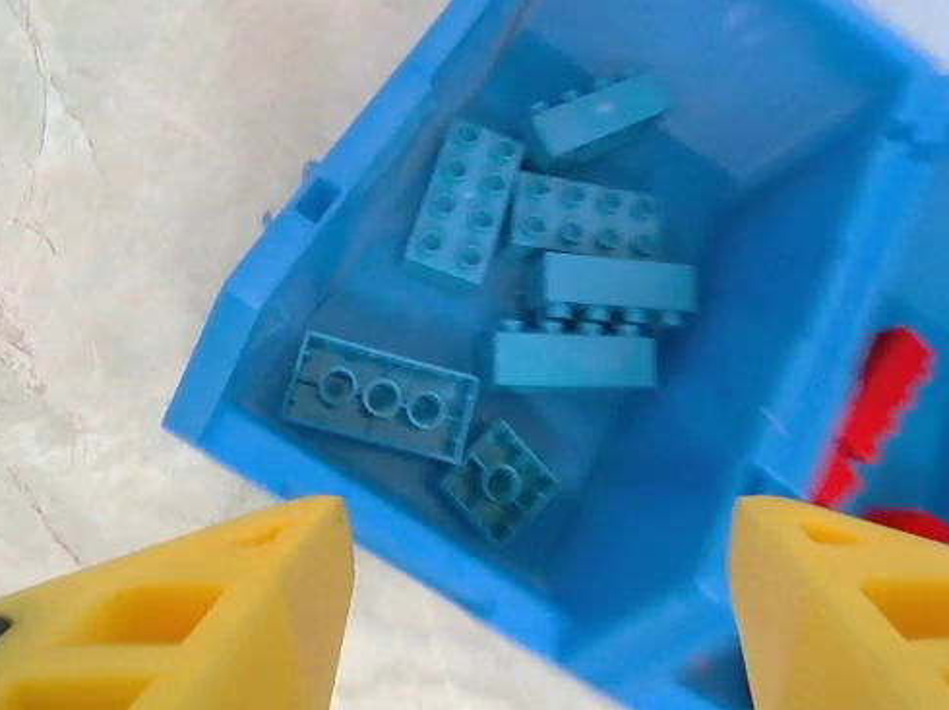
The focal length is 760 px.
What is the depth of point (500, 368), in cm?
27.5
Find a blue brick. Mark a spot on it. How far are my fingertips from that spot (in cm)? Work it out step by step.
Where the fingertips would meet: pixel (541, 537), depth ≈ 9.3 cm
Blue brick: pixel (363, 393), depth ≈ 26.7 cm
Forward = object depth − fingertip depth = 26.7 − 9.3 = 17.4 cm
Right of the fingertips ≈ -6.1 cm
Down from the fingertips ≈ 1.5 cm
Total distance = √(forward² + right² + down²) = √(17.4² + (-6.1)² + 1.5²) = 18.5 cm
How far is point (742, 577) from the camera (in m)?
0.089
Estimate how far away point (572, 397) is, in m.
0.312
